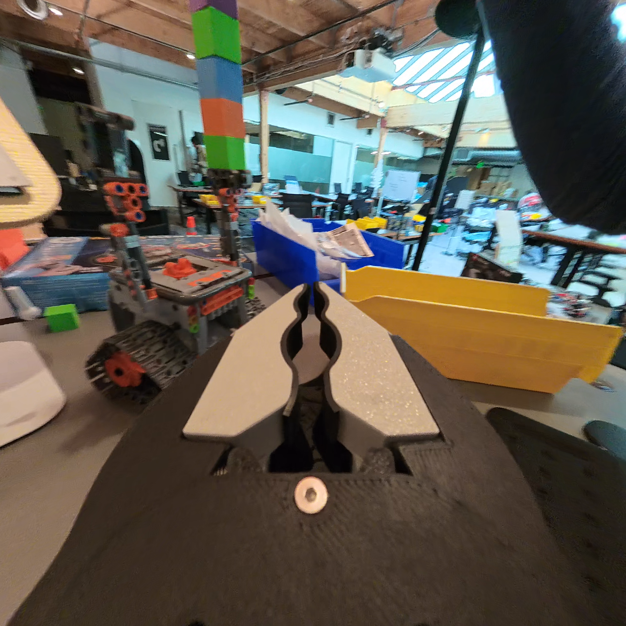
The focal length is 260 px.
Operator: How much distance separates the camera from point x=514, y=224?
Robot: 185.1cm
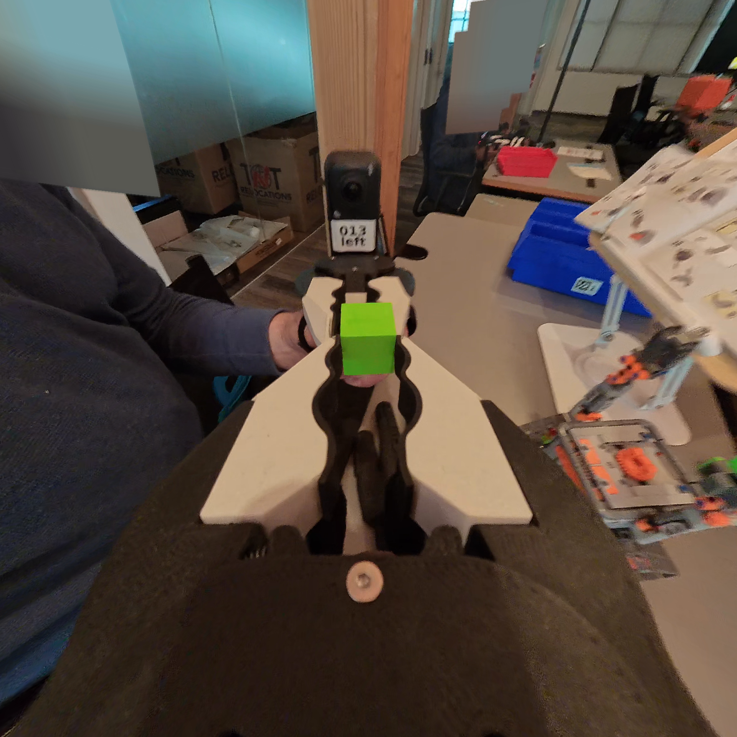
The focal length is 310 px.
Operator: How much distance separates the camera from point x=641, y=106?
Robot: 406.8cm
